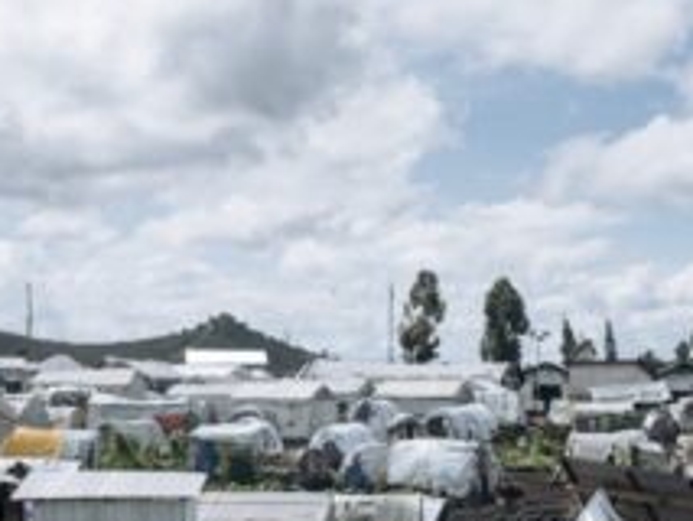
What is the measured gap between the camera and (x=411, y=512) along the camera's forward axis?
33113 millimetres

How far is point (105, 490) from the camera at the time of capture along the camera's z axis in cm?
3027

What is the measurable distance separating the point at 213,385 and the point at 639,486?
53.1 metres

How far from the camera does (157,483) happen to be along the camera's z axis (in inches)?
1199

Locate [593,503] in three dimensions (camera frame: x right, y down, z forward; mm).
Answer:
(3582, 3515, 22849)

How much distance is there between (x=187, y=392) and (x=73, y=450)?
28.4m

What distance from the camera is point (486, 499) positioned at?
49.8 meters

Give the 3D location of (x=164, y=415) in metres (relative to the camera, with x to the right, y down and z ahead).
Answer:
(-7.81, 6.68, 69.02)

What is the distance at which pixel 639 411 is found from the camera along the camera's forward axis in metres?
75.3

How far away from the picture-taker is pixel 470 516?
45084 millimetres

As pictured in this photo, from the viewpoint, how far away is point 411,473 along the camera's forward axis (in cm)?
5089

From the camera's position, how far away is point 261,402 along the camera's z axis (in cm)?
7263

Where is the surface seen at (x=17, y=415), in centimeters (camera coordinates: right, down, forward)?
(-1221, 580, 6014)

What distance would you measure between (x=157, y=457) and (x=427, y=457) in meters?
9.84

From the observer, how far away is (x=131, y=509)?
97.8 feet
